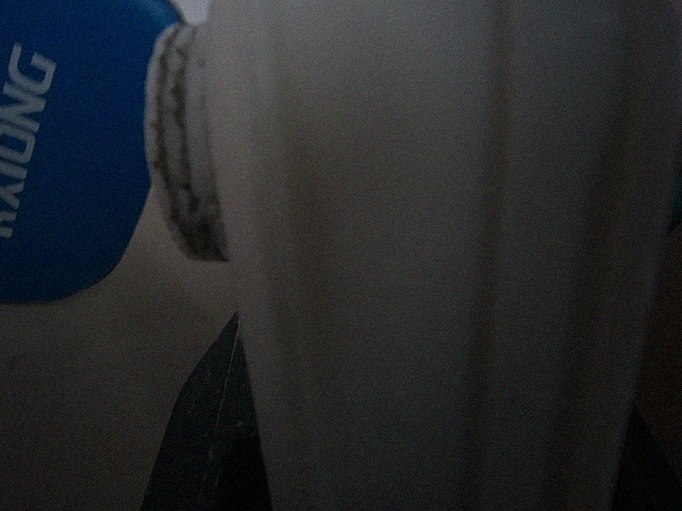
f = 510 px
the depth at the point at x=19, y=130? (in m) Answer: 0.218 metres
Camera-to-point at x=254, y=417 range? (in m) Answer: 0.063 metres
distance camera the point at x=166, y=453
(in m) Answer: 0.061 metres
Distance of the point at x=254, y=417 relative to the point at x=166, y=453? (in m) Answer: 0.011 metres
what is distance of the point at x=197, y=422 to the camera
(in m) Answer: 0.064 metres
